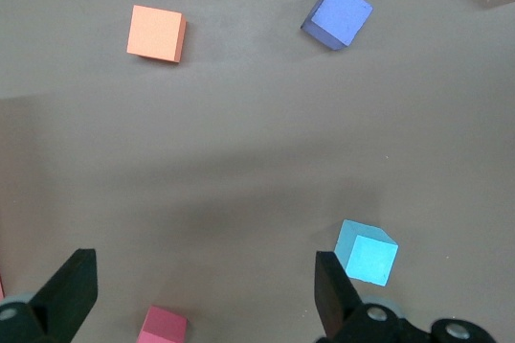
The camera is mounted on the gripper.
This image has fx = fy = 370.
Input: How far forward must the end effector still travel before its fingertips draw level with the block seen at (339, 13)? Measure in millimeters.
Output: 313 mm more.
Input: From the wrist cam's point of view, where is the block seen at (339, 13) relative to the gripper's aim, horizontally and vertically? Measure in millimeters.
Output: 145 mm right and 166 mm up in the gripper's own frame.
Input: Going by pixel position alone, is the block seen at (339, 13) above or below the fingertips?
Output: The block seen at (339, 13) appears above the fingertips in the frame.
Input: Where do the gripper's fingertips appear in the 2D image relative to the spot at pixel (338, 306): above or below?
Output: In the 2D image, the gripper's fingertips are above the spot at pixel (338, 306).
